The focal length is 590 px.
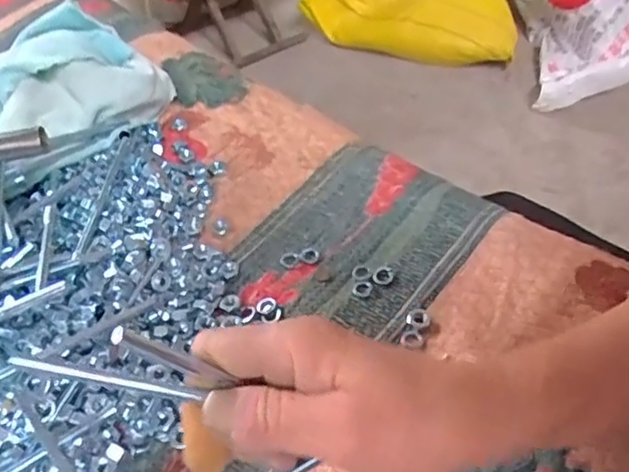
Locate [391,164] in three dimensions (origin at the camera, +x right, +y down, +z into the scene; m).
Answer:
(0.062, -0.057, 0.469)

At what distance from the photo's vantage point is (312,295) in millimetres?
396

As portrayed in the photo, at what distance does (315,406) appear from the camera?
222mm

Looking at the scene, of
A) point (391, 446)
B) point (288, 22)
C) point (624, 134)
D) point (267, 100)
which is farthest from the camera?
point (288, 22)

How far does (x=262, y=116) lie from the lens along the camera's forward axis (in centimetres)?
51.4

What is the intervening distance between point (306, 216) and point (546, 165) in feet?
3.211

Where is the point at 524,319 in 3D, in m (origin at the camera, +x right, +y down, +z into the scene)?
(0.131, 0.052, 0.370)

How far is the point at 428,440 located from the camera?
21.7 centimetres

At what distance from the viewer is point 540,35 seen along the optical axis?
149.2 centimetres

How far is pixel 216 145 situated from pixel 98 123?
0.309ft

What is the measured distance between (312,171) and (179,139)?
0.122m

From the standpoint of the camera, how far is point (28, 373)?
0.337 metres

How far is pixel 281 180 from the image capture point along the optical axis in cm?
47.0

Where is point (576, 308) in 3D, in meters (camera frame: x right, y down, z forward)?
(0.166, 0.046, 0.378)

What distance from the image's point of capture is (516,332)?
363 millimetres

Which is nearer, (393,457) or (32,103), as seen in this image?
(393,457)

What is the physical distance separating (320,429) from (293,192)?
0.873ft

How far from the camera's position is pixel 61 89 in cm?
45.2

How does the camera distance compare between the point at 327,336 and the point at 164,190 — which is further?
the point at 164,190

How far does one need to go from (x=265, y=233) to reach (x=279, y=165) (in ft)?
0.228

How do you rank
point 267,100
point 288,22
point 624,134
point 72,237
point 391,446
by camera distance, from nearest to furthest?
point 391,446, point 72,237, point 267,100, point 624,134, point 288,22

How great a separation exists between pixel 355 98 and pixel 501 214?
3.672ft
